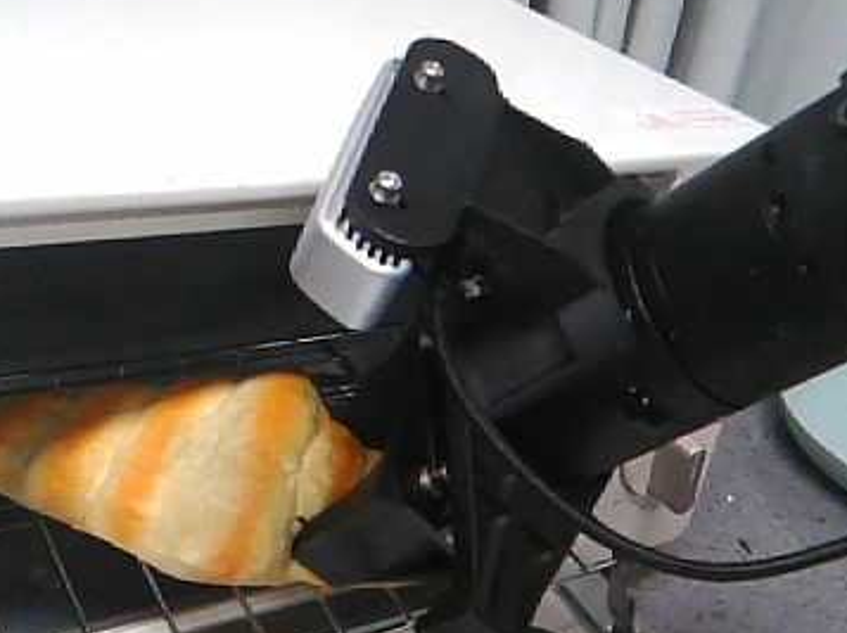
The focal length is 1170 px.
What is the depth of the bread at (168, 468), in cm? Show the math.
Real size ~ 5.8 cm
Edges: (165, 387), (173, 574)
Apparent size = sqrt((173 - 165)**2 + (574 - 387)**2) = 187 px
Depth = focal length * real size / apparent size = 1170 * 5.8 / 187 = 36.3 cm
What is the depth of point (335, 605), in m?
0.411
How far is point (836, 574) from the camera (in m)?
0.536
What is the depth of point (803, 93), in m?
0.873
